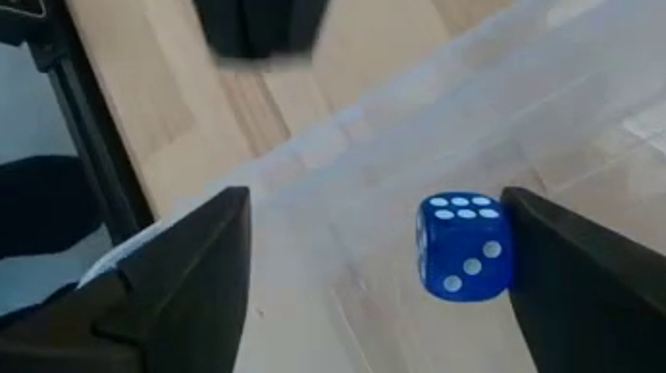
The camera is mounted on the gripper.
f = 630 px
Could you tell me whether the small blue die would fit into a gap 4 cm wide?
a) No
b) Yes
b)
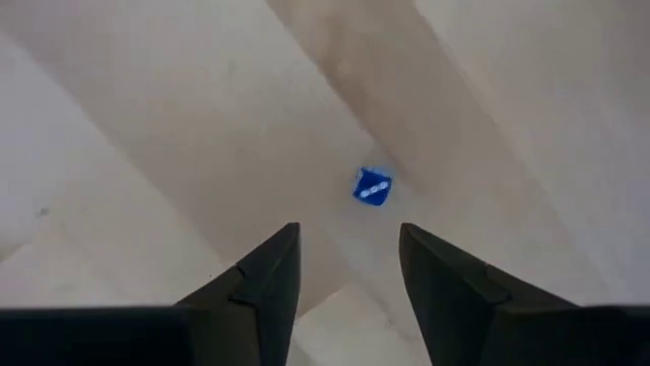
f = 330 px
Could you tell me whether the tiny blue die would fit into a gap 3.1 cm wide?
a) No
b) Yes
b)
